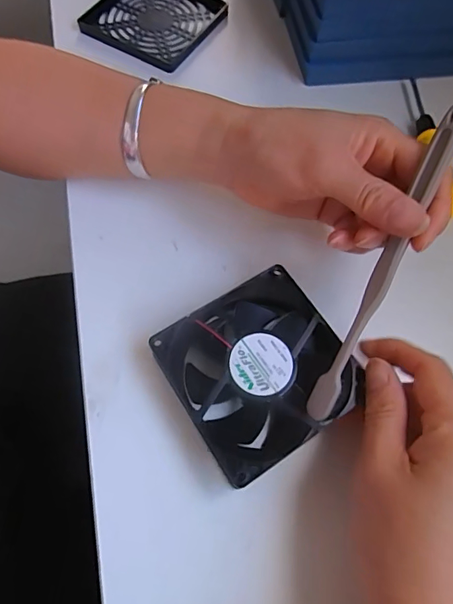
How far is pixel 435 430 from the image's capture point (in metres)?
0.20

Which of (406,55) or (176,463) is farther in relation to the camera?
(406,55)

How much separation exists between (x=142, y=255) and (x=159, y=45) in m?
0.21

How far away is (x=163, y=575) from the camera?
0.763 feet

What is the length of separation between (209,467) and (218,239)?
0.14 metres

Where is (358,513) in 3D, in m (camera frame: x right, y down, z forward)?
(0.059, 0.094, 0.204)

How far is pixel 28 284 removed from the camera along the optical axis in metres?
0.53

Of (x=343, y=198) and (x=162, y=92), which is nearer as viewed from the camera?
(x=343, y=198)

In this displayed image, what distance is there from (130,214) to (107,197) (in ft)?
0.07

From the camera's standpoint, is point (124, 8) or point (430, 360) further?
point (124, 8)

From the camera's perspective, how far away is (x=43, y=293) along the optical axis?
1.756ft

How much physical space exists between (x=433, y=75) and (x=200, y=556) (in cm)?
40.4

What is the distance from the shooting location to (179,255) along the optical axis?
30.2 cm

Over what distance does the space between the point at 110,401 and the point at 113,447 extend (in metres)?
0.03

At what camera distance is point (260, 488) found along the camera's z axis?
246mm

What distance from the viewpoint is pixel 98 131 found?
11.10 inches

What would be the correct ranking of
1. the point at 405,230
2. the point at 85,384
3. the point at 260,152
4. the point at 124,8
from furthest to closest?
the point at 124,8 → the point at 85,384 → the point at 260,152 → the point at 405,230

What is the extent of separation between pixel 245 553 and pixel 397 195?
19.6 centimetres

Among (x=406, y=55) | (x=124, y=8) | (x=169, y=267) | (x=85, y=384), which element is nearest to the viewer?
(x=85, y=384)

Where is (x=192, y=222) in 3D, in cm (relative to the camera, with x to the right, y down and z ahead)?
(-2.3, -5.5, 31.0)

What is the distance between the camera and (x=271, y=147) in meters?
0.23

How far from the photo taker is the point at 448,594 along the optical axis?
0.569ft

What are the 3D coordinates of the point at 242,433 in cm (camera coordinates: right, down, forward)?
(0.9, 7.3, 25.6)
